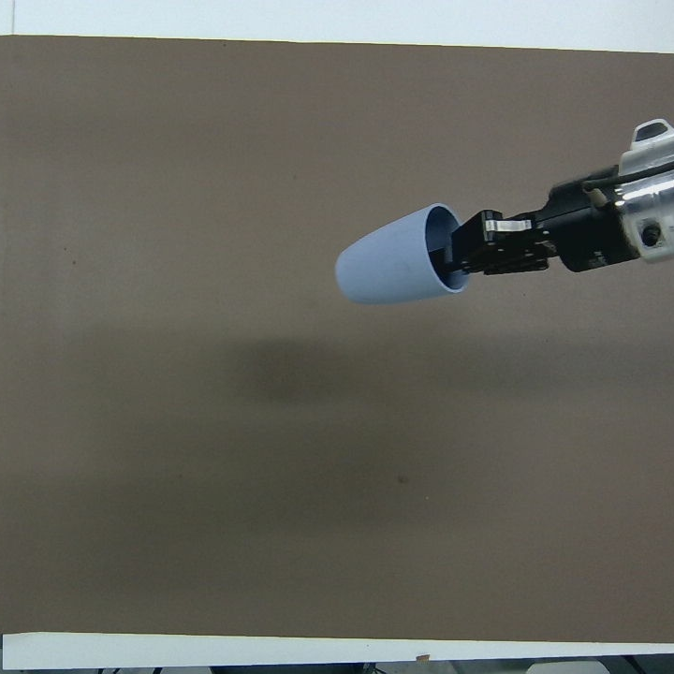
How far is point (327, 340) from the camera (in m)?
0.851
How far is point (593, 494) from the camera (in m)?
0.838
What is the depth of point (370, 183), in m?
0.875
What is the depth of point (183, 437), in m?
0.841
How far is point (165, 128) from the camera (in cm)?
88.0
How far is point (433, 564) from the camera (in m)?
0.828
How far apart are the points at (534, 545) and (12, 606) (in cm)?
67.7
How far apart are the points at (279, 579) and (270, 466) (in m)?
0.144
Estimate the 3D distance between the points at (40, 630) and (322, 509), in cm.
39.2
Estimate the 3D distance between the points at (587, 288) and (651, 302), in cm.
8.5
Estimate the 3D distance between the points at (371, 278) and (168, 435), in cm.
41.3
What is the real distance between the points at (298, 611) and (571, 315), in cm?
53.0
